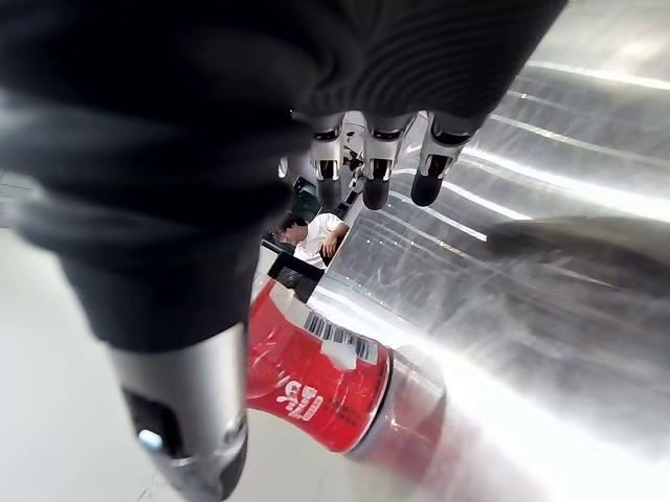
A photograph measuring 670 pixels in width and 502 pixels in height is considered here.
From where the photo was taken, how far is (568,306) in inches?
7.27

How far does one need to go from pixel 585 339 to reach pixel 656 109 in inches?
5.54

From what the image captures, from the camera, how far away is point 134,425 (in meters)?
0.07

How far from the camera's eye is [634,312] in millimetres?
160

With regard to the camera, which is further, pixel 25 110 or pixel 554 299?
pixel 554 299

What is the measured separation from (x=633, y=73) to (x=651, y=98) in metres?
0.03

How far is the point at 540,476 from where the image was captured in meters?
0.16

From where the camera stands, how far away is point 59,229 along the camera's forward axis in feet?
0.17

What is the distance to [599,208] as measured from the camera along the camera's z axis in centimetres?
19.0

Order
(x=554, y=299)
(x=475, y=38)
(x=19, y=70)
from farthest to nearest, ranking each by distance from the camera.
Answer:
1. (x=554, y=299)
2. (x=475, y=38)
3. (x=19, y=70)

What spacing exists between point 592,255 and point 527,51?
165 millimetres

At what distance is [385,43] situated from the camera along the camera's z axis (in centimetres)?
6.3

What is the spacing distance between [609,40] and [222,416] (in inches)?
12.81

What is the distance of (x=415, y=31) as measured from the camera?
0.06 metres

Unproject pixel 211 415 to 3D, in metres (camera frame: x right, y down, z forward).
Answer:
(-0.027, 0.036, 0.074)

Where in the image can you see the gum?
(313, 382)

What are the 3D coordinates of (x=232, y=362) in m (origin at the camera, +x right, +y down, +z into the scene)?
(-0.022, 0.023, 0.074)

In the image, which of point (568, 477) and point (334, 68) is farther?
point (568, 477)
